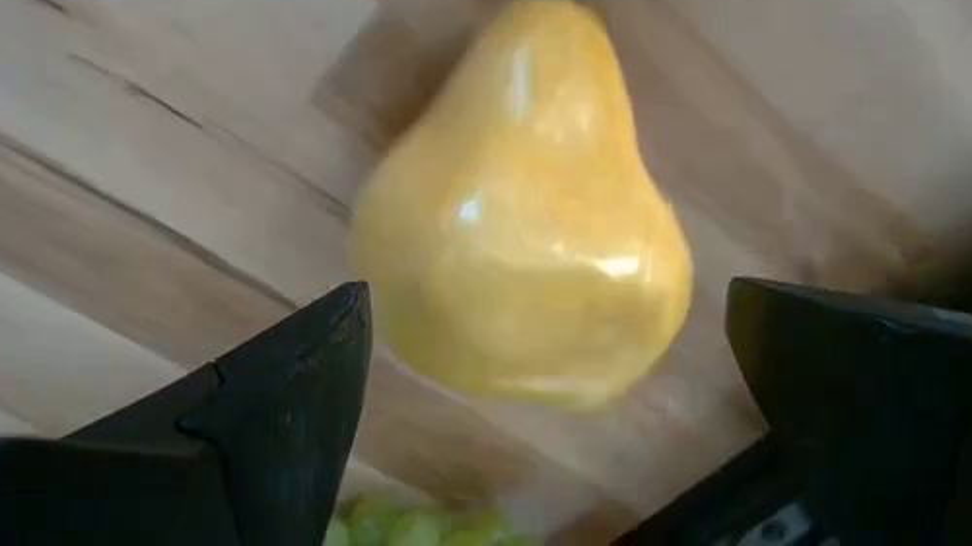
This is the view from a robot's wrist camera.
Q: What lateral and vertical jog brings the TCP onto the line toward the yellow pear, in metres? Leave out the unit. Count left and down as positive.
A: 0.006, -0.009
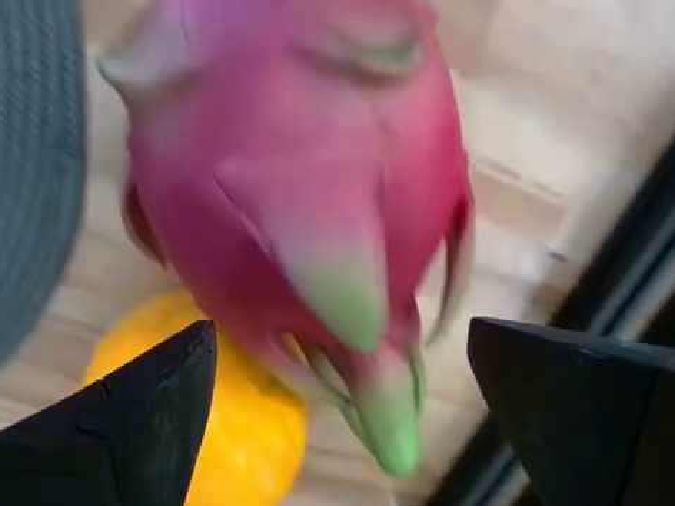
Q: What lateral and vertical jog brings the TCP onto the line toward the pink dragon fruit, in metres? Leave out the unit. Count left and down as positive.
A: 0.011, -0.034
